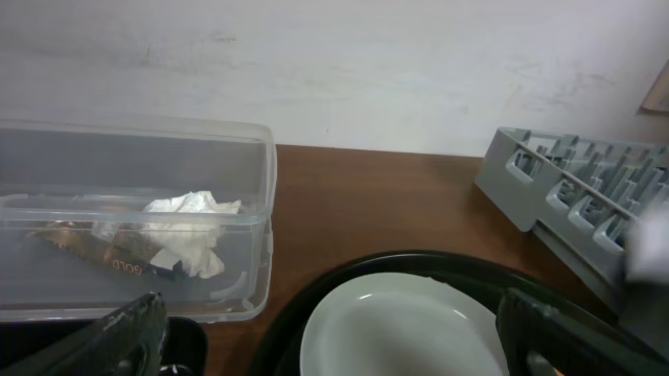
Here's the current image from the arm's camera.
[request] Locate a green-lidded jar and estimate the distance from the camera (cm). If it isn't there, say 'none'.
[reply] none
